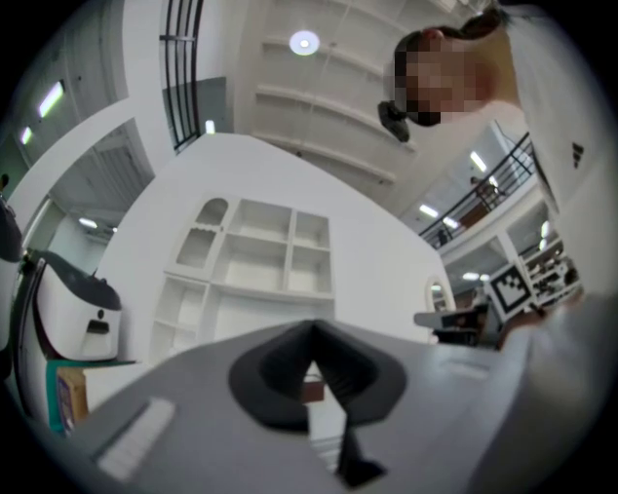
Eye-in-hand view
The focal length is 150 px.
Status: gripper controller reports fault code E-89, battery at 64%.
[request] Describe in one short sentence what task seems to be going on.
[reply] A person seems to be operating or setting up a robot gripper above a grey surface.
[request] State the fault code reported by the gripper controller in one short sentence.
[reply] The gripper controller reports fault code E-89.
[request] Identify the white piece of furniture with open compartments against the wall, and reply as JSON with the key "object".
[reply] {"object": "shelving unit"}
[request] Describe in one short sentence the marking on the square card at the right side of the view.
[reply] It has a black-and-white blocky pattern like a fiducial marker.
[request] Judging by depth only, is the spot at (309, 135) nearer to the viewer than the hutch @ (256, 260)? (yes/no)
[reply] No
